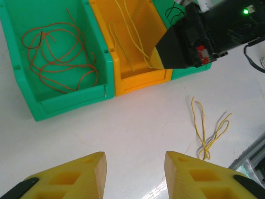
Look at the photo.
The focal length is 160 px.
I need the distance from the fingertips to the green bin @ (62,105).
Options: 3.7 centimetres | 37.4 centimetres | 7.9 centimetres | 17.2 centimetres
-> 17.2 centimetres
